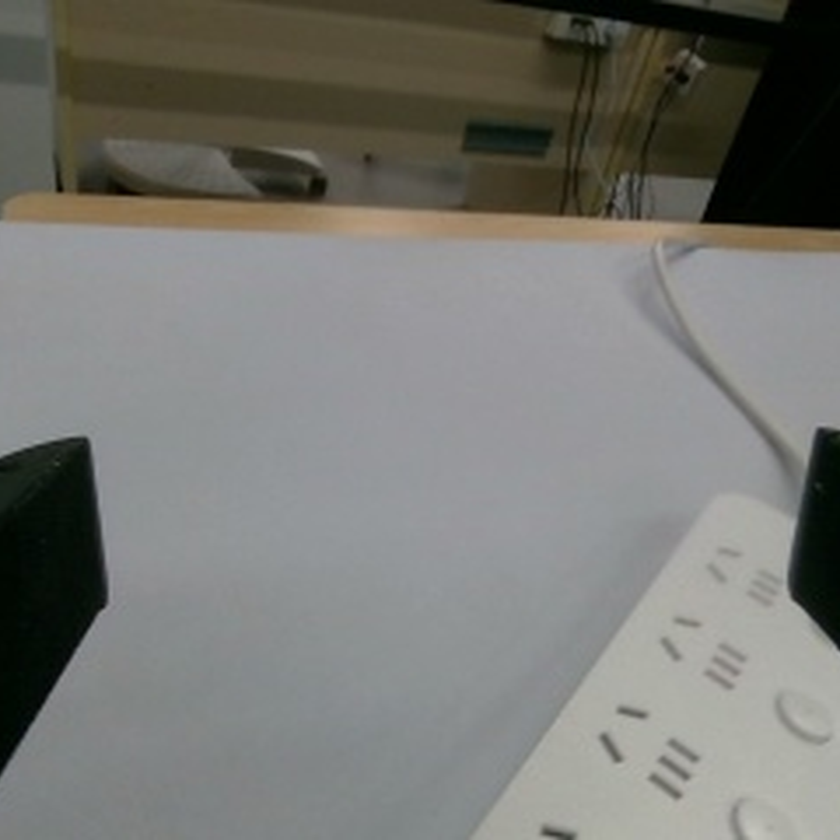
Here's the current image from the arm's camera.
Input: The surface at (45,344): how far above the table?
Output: 0 millimetres
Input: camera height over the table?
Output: 192 millimetres
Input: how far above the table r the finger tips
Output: 122 millimetres
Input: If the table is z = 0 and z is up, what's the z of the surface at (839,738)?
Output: 30 millimetres
